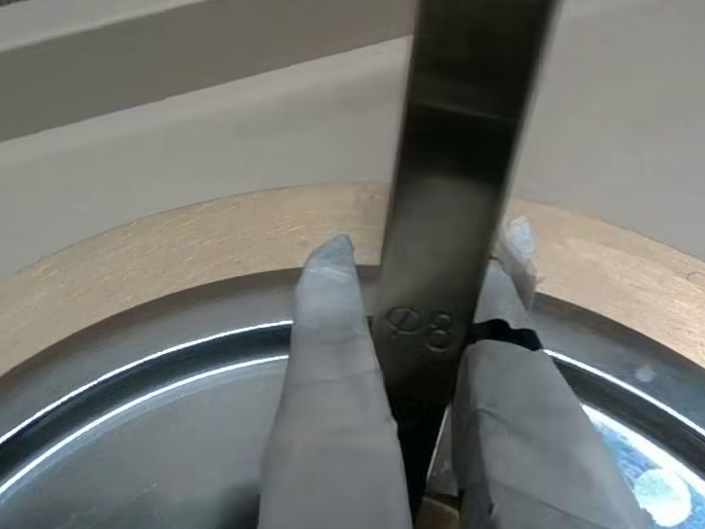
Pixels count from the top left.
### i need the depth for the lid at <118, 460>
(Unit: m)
About 0.132 m.

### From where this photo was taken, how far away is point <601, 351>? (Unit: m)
About 0.134 m.

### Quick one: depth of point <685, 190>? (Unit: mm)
About 158 mm.

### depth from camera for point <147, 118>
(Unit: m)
About 0.172 m.

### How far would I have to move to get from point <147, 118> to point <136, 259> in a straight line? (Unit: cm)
About 4.7 cm.

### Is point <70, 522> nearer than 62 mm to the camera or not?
No.

